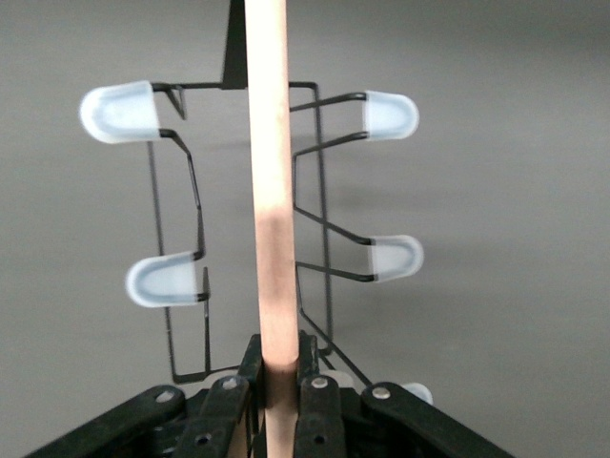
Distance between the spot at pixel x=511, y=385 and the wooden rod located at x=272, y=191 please around 21.5 inches
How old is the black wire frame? The photo can't tell us how old the black wire frame is.
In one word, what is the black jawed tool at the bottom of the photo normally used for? Gripping
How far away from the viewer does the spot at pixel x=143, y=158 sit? around 17.8 inches
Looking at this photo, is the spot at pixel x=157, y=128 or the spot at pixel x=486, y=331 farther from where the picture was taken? the spot at pixel x=486, y=331
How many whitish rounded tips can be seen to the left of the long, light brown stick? Two tips
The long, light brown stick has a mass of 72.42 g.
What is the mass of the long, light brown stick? The long, light brown stick has a mass of 72.42 g.
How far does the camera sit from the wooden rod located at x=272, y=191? around 4.7 inches
